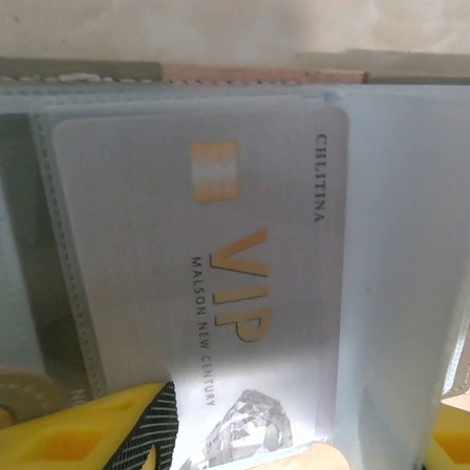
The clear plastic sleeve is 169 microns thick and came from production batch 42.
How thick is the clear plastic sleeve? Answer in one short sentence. The clear plastic sleeve is 169 microns thick.
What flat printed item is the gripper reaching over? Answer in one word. Card
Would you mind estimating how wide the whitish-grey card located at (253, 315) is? 57 mm.
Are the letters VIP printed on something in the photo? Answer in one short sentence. Yes, the letters VIP are printed there.
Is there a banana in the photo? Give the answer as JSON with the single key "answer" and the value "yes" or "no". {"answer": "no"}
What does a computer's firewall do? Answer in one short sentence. A firewall monitors network traffic and blocks connections that its rules don't allow.
